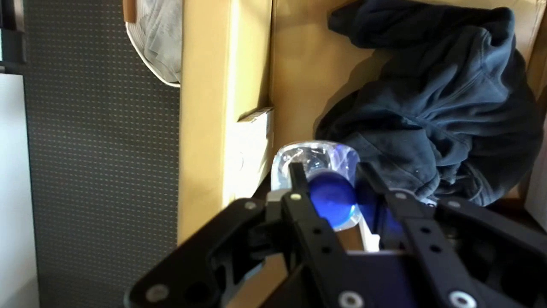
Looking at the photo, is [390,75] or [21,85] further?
[21,85]

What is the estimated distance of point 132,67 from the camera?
1320mm

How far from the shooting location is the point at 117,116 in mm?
1382

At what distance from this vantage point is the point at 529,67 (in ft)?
1.972

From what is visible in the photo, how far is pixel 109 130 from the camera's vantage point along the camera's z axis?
1405mm

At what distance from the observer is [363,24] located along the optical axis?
639mm

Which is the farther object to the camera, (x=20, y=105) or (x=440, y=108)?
(x=20, y=105)

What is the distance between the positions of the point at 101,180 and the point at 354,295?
1.631m

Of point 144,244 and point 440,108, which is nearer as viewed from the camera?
point 440,108

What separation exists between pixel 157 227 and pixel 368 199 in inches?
58.36

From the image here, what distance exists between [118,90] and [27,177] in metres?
0.681

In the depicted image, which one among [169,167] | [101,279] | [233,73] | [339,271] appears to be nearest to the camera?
[339,271]

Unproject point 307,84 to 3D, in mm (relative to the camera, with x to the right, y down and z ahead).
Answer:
(76, -167, 746)

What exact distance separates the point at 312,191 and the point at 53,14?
65.33 inches

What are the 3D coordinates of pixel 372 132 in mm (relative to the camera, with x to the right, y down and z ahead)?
(176, -41, 568)

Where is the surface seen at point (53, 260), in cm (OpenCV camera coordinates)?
(-115.2, 55.0, 163.0)

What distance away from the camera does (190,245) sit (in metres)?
0.098

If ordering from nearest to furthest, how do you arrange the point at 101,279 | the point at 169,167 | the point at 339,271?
the point at 339,271 → the point at 169,167 → the point at 101,279

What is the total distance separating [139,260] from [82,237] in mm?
317

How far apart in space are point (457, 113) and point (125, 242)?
1.509 meters

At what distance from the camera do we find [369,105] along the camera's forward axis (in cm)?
59.0

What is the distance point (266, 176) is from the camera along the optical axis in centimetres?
78.9

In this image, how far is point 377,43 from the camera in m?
0.648
